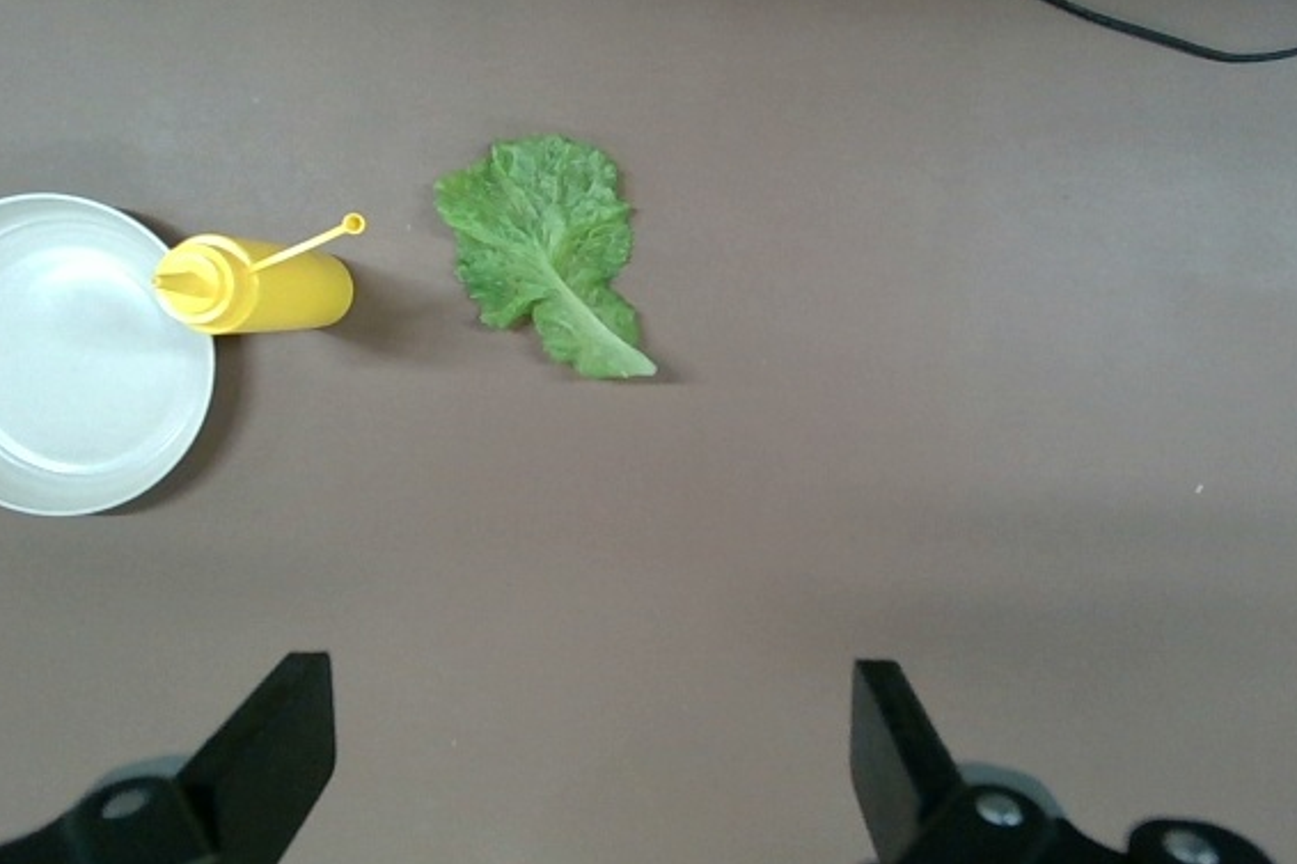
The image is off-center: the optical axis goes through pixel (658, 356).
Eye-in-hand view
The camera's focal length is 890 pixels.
**Hey, could you tell me where the yellow mustard bottle sits relative to the gripper camera? Give me x, y, z in metres, with the axes defined as x right, y down, z forward.**
(-0.193, -0.035, 0.432)

**With axes x right, y down, z forward, give the vector in metres that goes from the camera to the green lettuce leaf.**
(-0.068, -0.063, 0.538)

